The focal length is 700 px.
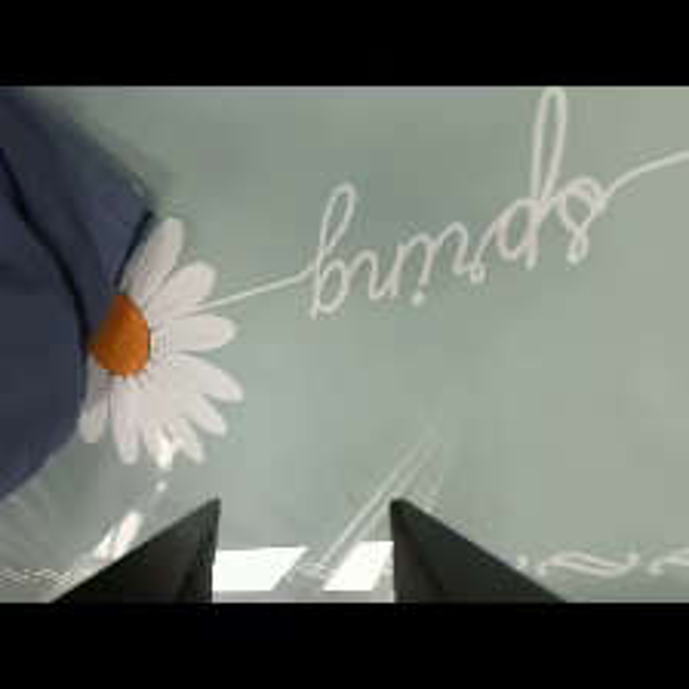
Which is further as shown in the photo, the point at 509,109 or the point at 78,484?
the point at 78,484

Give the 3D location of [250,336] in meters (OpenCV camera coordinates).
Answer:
(-0.018, -0.017, 0.266)

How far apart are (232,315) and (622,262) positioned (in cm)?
13.5

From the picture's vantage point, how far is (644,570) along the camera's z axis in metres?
0.224

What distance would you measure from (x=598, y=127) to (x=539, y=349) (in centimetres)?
6.4

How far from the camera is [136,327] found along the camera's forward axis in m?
0.288

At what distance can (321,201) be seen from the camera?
23.1cm

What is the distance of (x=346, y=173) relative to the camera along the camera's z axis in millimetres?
224

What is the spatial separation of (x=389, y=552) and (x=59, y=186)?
7.43 inches

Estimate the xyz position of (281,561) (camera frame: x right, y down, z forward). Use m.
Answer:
(-0.008, 0.076, 0.301)

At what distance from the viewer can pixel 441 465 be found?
24.6 cm

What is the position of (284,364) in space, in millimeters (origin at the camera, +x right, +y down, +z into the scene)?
(-5, -7, 263)

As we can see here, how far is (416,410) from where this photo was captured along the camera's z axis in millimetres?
243

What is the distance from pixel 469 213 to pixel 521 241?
0.017 m

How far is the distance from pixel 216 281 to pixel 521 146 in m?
0.118

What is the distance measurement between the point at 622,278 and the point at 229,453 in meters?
0.163

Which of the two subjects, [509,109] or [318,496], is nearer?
[509,109]

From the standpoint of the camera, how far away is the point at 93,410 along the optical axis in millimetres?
320

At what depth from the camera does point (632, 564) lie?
0.226 meters

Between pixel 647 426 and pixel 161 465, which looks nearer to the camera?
pixel 647 426

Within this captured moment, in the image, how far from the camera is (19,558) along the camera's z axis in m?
0.399
